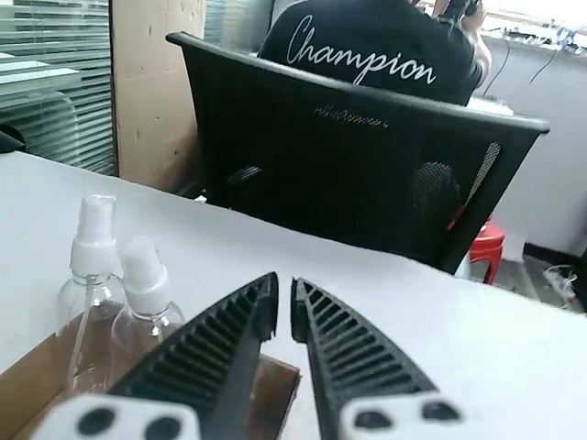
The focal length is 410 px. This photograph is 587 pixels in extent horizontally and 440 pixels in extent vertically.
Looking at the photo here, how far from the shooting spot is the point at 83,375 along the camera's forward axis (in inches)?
10.31

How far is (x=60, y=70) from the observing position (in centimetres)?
91.6

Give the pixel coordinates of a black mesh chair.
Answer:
(367, 183)

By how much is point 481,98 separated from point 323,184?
4.873 ft

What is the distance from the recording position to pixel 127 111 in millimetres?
1110

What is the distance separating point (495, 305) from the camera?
0.454 meters

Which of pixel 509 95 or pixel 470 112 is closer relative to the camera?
pixel 470 112

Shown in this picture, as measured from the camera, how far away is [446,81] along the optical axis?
835mm

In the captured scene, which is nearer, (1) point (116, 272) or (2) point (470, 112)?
(1) point (116, 272)

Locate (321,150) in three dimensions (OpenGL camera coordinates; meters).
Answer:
(0.025, 0.090, -0.535)

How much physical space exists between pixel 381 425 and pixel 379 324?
0.334 metres

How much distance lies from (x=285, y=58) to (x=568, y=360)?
2.436ft

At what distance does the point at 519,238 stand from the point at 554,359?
1818 millimetres

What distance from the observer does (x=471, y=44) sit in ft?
2.754

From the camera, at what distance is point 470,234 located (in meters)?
0.583

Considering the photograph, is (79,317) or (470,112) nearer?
(79,317)

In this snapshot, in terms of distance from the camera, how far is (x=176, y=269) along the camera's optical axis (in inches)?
16.27

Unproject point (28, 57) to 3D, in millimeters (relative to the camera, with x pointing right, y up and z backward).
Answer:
(-555, 332, -838)
